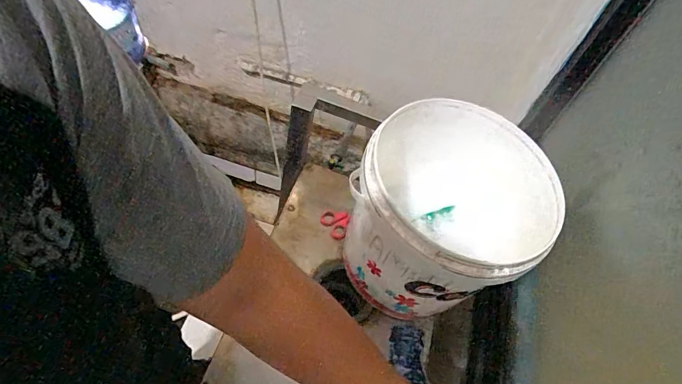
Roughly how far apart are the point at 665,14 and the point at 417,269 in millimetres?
583

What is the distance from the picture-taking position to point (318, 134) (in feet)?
4.510

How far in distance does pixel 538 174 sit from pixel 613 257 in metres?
0.183

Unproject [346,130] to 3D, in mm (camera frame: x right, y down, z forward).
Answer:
(18, -202, 1320)

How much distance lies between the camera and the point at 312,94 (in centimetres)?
123.7

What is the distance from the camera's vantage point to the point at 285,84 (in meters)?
1.231

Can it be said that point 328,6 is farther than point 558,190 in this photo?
Yes

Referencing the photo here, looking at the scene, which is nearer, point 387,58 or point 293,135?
point 293,135

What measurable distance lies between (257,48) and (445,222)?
0.736 m

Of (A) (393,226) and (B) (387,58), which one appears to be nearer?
(A) (393,226)

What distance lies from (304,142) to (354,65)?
0.440 metres

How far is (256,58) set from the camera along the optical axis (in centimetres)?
119.1

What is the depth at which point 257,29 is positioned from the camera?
112.7 centimetres

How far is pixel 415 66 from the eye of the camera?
116.1cm

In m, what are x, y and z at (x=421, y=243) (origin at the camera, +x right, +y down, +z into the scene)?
(0.106, 0.068, 0.526)

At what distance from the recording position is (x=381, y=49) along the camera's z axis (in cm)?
115.7

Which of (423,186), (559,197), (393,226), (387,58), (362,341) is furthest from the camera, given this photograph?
(387,58)

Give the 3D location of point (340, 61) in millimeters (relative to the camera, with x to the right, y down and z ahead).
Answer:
(0, -377, 1168)

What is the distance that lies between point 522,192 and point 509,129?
11.2cm

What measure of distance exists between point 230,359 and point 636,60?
87.1 centimetres

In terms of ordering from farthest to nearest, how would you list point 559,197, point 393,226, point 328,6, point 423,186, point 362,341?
point 328,6 → point 423,186 → point 559,197 → point 393,226 → point 362,341

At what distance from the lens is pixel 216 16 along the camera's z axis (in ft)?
3.694

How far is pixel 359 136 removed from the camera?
1.311 meters
